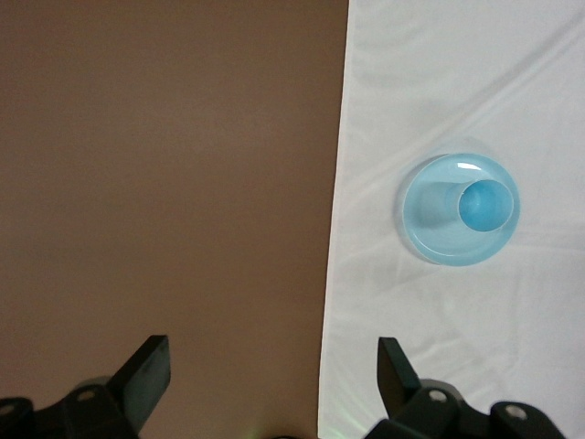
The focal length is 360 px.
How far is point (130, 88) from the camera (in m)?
0.59
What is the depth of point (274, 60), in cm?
56.3
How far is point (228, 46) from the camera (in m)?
0.56
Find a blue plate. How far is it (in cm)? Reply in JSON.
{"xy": [421, 223], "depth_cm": 58.3}
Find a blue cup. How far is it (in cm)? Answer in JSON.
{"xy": [484, 204], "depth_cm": 53.0}
